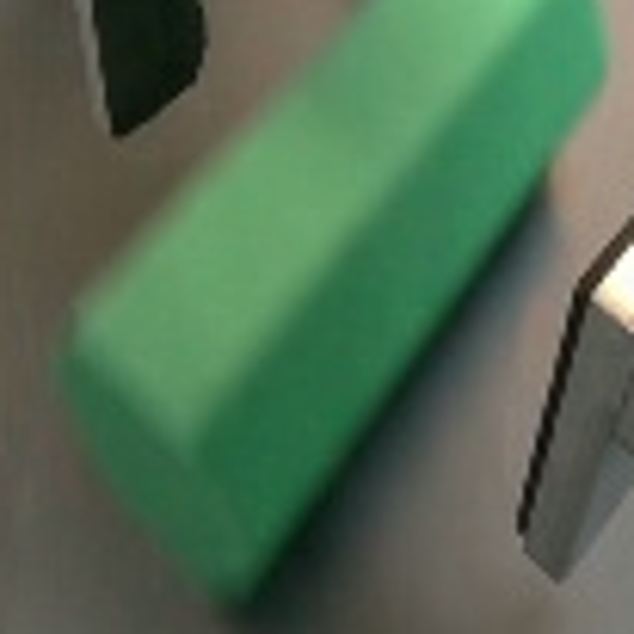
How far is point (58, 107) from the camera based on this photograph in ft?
0.65

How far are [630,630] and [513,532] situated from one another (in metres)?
0.02

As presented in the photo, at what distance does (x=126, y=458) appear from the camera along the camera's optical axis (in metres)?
0.14

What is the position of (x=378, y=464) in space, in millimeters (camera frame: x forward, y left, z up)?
(162, -10, -19)

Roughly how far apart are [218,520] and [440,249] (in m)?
0.05

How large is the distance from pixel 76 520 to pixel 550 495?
0.08 m

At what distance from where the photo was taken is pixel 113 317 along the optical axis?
0.423 feet

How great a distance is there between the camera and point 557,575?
14.0 centimetres

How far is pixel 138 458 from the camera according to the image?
134 mm

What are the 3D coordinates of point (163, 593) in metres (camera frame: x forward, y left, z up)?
(0.150, 0.024, -0.033)

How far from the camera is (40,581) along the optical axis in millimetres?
150

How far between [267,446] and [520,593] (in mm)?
49

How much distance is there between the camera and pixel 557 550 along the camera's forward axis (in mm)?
136

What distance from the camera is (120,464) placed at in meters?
0.14

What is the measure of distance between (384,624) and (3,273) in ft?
0.28

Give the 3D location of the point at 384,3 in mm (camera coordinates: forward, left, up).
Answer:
(160, -11, 37)

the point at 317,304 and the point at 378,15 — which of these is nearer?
the point at 317,304

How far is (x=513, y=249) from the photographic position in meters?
0.18
